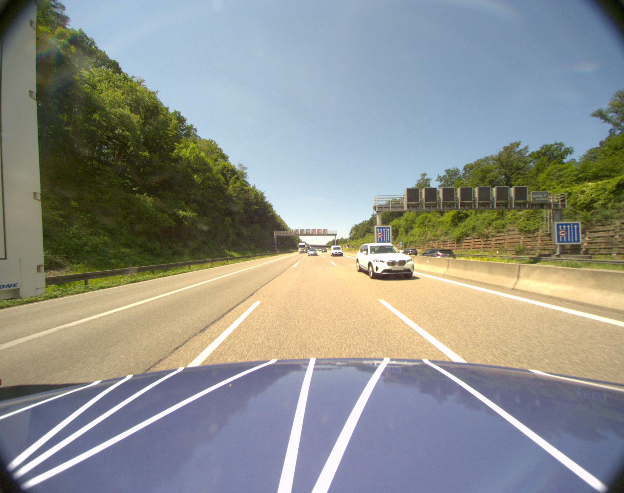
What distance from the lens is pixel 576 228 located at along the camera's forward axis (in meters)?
23.2

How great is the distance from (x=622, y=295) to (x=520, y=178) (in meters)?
79.0

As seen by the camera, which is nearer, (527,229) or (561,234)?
(561,234)

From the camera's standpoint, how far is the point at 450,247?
47.2 metres

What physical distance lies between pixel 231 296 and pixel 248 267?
12.2 m

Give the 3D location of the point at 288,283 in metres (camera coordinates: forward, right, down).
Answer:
(10.14, -1.16, 1.62)

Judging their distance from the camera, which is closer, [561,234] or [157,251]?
[157,251]

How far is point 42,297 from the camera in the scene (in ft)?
7.10

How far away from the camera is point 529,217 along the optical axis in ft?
100

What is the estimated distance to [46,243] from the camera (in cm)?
216

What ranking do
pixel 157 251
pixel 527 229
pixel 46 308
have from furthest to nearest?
pixel 527 229, pixel 157 251, pixel 46 308

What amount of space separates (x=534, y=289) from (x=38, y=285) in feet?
32.3

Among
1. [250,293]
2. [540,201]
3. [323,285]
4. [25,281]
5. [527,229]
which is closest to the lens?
[25,281]

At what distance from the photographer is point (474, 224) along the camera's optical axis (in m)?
40.6

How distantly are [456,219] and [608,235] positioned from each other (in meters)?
25.0

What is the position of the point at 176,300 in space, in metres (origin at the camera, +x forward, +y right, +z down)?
(7.62, -4.74, 1.79)

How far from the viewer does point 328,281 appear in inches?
418

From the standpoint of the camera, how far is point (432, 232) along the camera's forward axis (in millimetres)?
55910

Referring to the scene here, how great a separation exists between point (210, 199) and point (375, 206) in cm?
3809

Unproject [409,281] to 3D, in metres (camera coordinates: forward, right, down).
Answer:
(9.75, 4.29, 1.46)

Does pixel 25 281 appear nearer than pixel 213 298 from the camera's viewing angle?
Yes

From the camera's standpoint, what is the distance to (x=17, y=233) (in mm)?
2006

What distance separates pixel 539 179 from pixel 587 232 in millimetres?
35758
